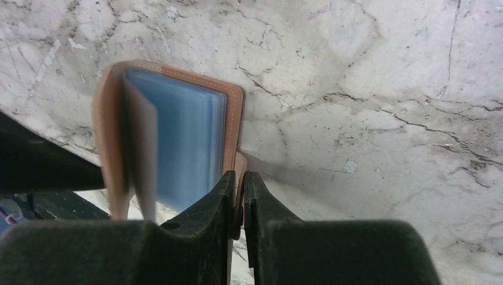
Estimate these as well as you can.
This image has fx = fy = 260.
Tell me how far the end effector's fingertips are from the brown card holder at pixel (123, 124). Use cm. Roughly is fine. -> about 9 cm
